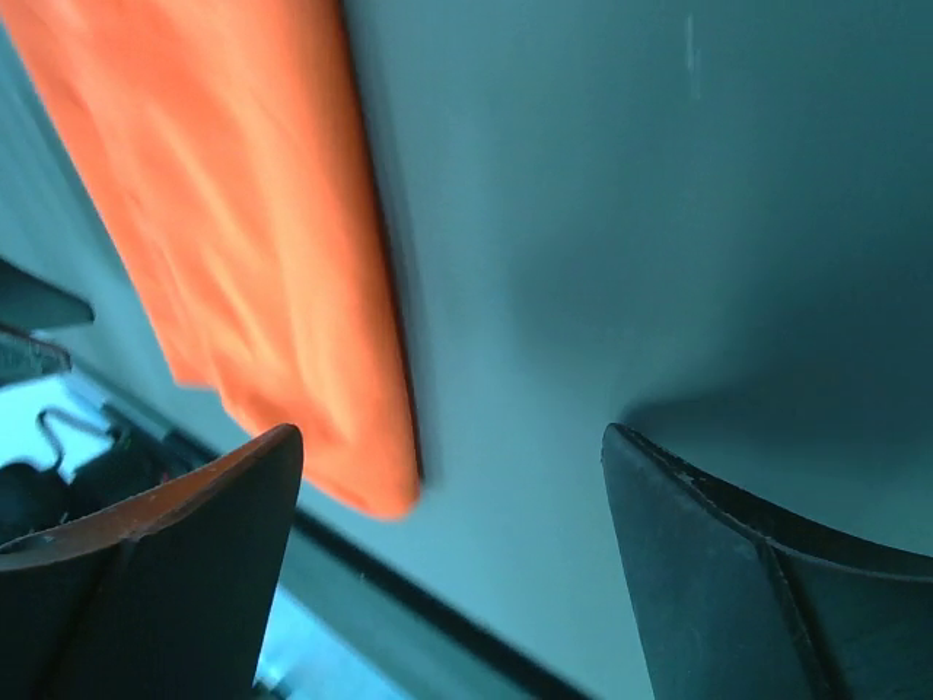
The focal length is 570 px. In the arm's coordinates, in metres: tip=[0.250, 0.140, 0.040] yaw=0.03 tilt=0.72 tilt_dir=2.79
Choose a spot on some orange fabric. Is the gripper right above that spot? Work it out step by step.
Orange fabric: at (206, 115)
Spot straight below the gripper: (517, 378)
Gap right in the picture ≈ -0.115 m
Gap up in the picture ≈ 0.057 m
Picture right, in the arm's axes = (cos(yaw), sin(yaw)) = (cos(0.03), sin(0.03)) = (1.000, 0.030)
Picture up, in the arm's axes = (-sin(yaw), cos(yaw)) = (-0.030, 1.000)
Move = gap right × picture right + gap up × picture up = -0.115 × (1.000, 0.030) + 0.057 × (-0.030, 1.000) = (-0.117, 0.054) m
New position = tip + move = (0.250, 0.140) + (-0.117, 0.054) = (0.133, 0.194) m
Length of the move = √((-0.117)² + 0.054²) = 0.129 m
Lined up (within 0.02 m)? 0.129 ≥ 0.02, so no
